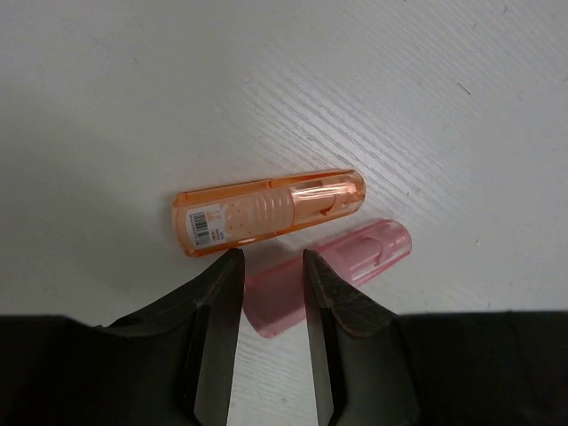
end effector proximity winner the orange tube near (266, 211) vs the pink tube near (373, 248):
orange tube
